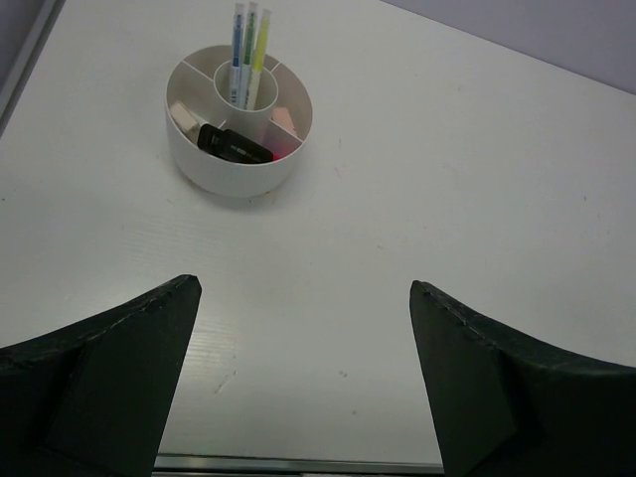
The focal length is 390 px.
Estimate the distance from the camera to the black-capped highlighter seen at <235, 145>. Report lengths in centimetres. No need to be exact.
approx. 35 centimetres

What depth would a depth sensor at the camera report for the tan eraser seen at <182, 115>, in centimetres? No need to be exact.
approx. 37 centimetres

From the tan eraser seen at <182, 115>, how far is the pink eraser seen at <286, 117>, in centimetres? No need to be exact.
approx. 11 centimetres

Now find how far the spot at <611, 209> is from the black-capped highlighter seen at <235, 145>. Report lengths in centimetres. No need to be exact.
approx. 65 centimetres

